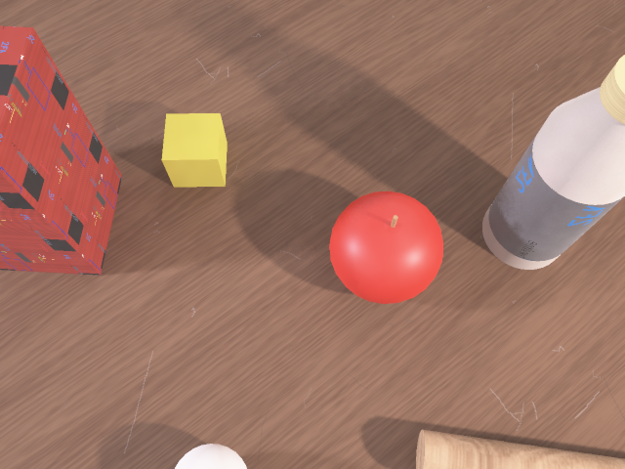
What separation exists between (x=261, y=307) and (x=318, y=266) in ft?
0.14

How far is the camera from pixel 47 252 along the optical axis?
32.0 cm

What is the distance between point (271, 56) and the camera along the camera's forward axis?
42.4cm

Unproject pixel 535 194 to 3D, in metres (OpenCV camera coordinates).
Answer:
(0.115, -0.020, 0.291)

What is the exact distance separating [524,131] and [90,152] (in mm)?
288

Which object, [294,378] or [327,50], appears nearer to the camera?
[294,378]

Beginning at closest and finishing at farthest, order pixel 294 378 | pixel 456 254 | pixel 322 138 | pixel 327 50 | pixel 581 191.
pixel 581 191
pixel 294 378
pixel 456 254
pixel 322 138
pixel 327 50

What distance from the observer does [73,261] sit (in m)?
0.33

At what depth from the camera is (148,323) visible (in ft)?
1.12

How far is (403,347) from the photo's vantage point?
33.6cm

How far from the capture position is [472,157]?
1.276ft

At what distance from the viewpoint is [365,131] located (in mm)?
397

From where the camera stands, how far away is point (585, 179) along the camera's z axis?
0.851ft

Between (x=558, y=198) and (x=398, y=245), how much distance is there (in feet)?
0.27

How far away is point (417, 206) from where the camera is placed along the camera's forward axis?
312mm

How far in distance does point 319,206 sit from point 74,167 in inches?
5.91

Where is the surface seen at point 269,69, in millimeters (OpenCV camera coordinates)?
(-32, -122, 418)

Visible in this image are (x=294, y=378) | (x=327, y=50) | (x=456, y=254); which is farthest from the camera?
(x=327, y=50)

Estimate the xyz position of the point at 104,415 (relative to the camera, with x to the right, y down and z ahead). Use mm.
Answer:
(-117, 102, 318)

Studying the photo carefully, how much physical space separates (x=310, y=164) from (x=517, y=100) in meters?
0.16

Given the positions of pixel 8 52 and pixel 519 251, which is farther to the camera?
pixel 519 251

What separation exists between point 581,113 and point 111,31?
34.2cm
